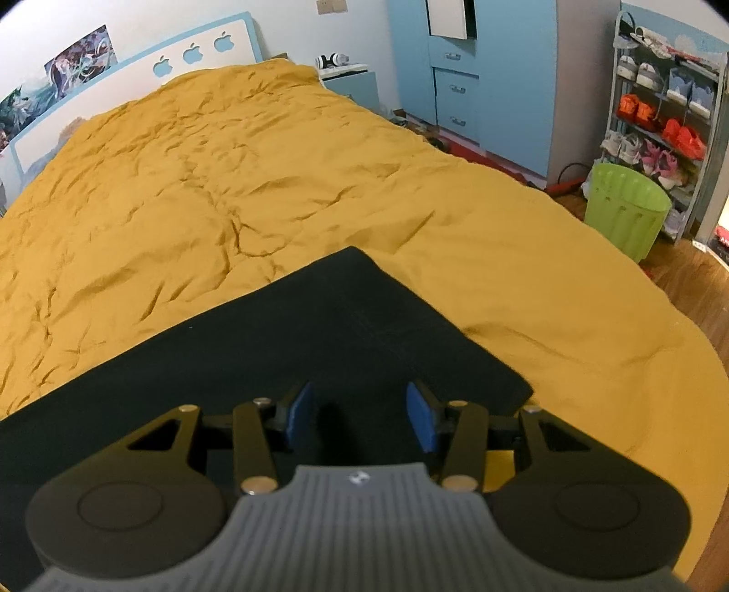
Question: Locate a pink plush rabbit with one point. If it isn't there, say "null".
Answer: null

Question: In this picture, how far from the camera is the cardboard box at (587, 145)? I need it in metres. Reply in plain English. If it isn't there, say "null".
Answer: null

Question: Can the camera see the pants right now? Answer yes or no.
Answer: Yes.

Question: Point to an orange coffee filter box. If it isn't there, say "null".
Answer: null

